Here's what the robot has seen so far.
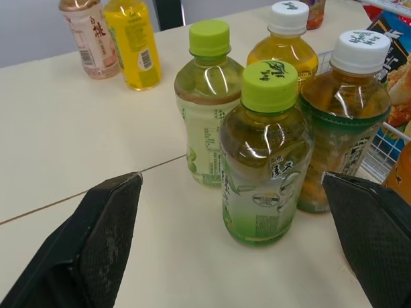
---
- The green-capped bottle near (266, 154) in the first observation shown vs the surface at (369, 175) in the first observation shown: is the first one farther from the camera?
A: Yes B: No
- B
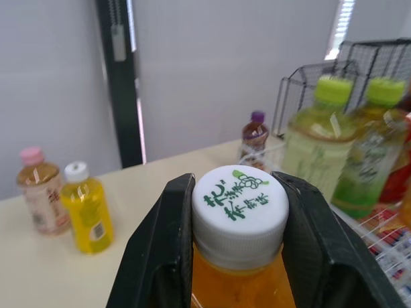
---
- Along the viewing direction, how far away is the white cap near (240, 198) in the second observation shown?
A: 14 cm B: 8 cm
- B
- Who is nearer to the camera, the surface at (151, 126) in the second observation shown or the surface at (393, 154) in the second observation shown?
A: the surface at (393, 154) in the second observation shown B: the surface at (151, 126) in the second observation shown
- A
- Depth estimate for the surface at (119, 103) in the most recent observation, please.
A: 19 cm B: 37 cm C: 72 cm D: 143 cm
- C
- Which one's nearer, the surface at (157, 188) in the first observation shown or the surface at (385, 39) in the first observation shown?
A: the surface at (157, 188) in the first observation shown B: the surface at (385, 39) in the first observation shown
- B
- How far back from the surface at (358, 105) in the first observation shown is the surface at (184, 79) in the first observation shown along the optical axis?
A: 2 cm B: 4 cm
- B
